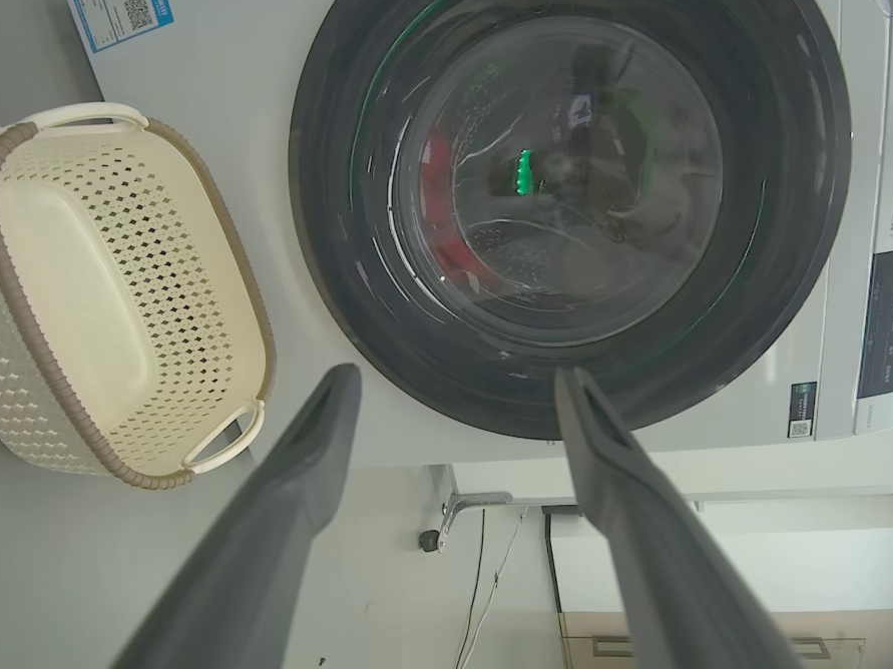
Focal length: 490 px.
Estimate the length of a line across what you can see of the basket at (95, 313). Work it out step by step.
Physical size ≈ 26.3 cm
Endpoints: (7, 128), (178, 485)
Size in the image = √((178 − 7)² + (485 − 128)²) = 396 px
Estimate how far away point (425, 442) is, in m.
0.55
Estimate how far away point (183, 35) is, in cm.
42.3
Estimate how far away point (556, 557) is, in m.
2.92
